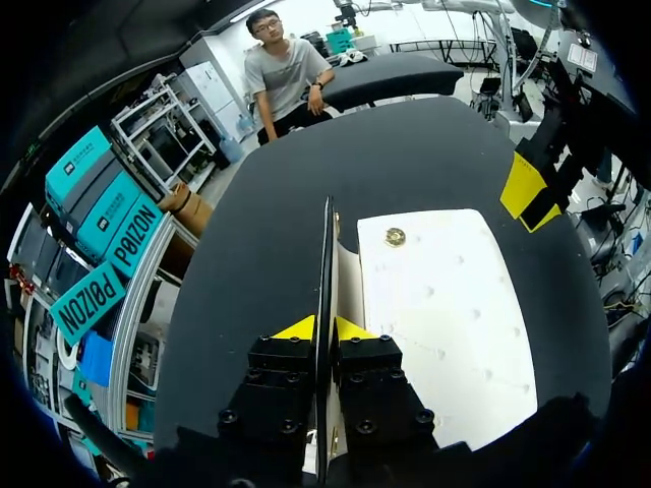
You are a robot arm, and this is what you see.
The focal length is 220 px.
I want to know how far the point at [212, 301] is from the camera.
31.6 centimetres
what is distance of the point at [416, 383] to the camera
13.5 centimetres
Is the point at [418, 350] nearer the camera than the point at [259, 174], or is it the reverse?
the point at [418, 350]
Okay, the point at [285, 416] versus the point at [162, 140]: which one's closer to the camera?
the point at [285, 416]
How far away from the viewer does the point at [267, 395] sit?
6.0 centimetres
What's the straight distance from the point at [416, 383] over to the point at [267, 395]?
13.5 centimetres
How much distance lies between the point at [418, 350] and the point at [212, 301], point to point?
31.4 centimetres
